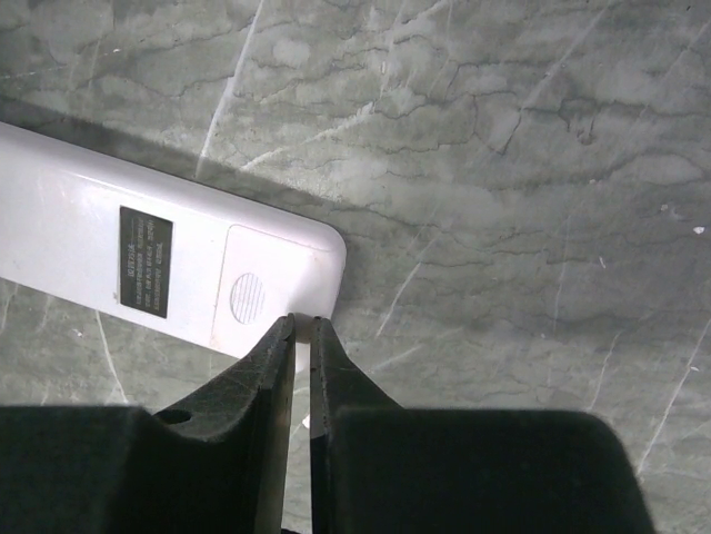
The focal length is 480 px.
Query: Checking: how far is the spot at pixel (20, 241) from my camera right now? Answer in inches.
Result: 5.9in.
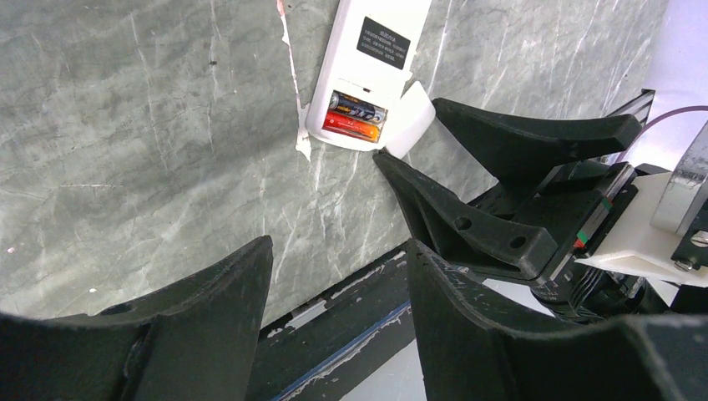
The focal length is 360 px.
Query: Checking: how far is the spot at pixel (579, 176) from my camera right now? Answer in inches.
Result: 8.3in.
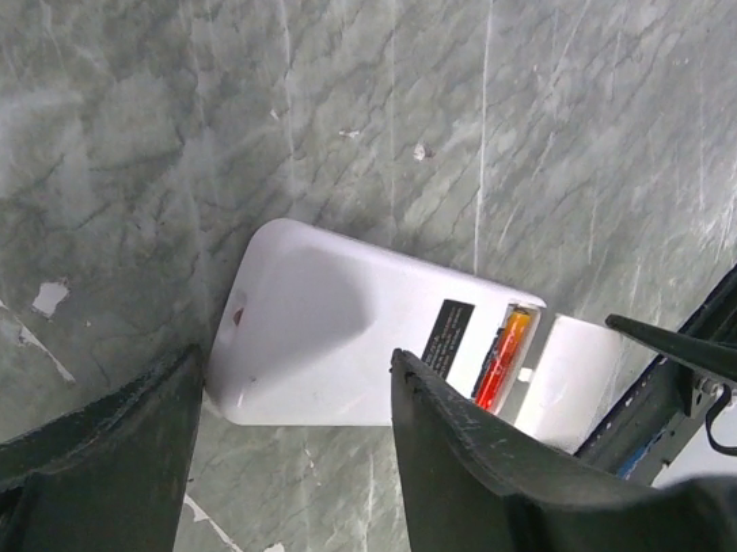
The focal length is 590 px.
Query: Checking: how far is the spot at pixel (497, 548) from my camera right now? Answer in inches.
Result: 2.5in.
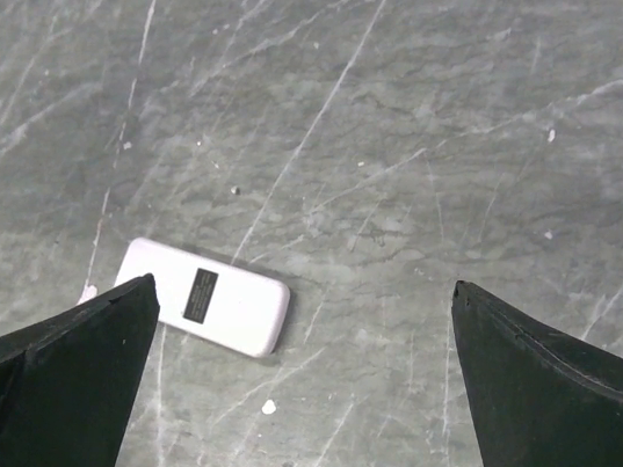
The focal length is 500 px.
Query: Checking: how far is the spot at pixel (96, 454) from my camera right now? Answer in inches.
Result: 4.4in.
